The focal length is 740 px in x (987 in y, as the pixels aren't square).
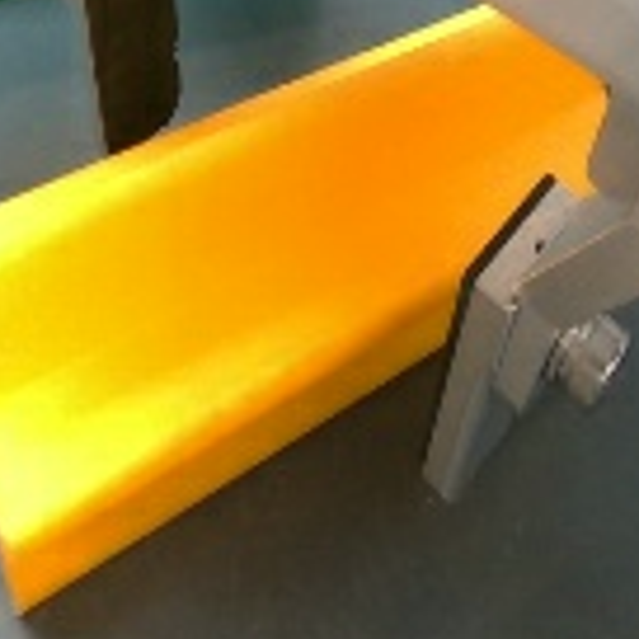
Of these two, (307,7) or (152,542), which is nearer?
(152,542)

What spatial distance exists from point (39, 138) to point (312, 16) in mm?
95

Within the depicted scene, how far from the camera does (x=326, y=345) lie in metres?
0.128

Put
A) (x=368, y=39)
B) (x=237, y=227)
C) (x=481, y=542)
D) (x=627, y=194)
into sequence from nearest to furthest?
(x=627, y=194), (x=237, y=227), (x=481, y=542), (x=368, y=39)

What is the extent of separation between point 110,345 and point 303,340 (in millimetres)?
33

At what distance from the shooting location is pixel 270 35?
0.236 meters

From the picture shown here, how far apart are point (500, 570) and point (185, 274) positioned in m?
0.077

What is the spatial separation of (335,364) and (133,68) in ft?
0.260

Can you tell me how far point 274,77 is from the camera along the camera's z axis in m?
0.225

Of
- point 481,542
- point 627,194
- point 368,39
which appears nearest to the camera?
point 627,194

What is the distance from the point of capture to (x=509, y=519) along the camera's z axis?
0.511 feet

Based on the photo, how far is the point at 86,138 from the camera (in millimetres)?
198

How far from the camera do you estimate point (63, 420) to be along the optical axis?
110 millimetres

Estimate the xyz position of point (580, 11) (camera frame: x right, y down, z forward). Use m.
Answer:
(0.023, -0.020, 0.070)

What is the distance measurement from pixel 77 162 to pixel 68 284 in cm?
8.3

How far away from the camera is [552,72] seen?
0.173 meters

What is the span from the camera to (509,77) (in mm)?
167

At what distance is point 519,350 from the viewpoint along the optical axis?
0.127 meters

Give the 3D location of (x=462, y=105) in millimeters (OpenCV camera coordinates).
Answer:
(29, -33, 160)

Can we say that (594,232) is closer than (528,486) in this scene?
Yes

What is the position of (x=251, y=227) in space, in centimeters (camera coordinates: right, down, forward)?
(-1.2, -1.2, 13.2)

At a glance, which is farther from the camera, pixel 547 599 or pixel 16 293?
pixel 547 599

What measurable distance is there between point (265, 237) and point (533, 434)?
7.4cm
